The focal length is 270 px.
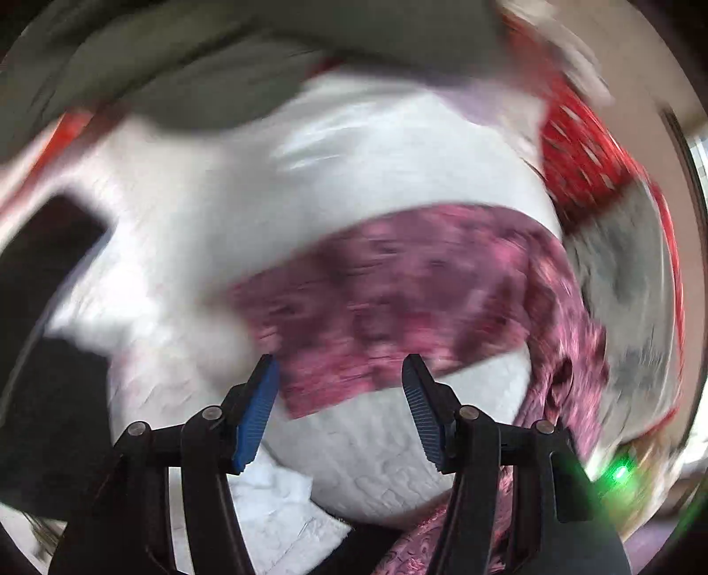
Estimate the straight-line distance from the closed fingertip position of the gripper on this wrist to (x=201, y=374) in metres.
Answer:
0.081

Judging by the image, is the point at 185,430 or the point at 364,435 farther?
the point at 364,435

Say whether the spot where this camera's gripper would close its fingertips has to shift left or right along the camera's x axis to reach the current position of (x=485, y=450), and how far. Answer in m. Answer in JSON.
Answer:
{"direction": "right", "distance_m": 0.037}

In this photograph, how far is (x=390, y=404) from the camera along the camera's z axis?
0.163 metres

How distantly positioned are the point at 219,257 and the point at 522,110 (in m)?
0.549

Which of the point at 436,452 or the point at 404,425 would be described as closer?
the point at 436,452

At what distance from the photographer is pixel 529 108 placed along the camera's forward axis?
13.52 inches

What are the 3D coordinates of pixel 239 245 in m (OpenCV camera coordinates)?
(-0.062, -0.028, 0.153)

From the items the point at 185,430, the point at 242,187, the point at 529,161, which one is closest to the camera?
the point at 185,430

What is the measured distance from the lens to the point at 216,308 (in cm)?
14.4

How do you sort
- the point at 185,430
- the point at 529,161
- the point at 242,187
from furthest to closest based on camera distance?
the point at 529,161
the point at 242,187
the point at 185,430

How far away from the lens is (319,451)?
15.1 centimetres

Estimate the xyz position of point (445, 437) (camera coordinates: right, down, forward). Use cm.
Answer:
(2.9, 4.2, 6.7)

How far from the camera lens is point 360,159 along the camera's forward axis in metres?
0.189

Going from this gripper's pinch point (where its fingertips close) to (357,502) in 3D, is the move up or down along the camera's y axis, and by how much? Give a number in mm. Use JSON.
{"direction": "down", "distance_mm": 118}

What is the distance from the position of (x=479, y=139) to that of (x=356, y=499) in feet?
1.364

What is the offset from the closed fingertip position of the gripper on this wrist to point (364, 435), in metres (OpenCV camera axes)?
(0.014, 0.057, 0.028)

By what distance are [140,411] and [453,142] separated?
362mm

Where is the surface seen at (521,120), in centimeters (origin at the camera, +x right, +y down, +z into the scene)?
(31.9, -30.7, 33.5)

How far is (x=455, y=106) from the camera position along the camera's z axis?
0.930 feet

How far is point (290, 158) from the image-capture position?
0.550 ft

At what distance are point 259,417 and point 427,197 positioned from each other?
0.200m

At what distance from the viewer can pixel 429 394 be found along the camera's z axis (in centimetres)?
8.5

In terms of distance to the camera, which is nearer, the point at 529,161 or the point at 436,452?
the point at 436,452

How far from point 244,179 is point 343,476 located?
0.680 ft

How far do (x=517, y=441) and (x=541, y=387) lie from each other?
211mm

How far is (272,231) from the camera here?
0.159 metres
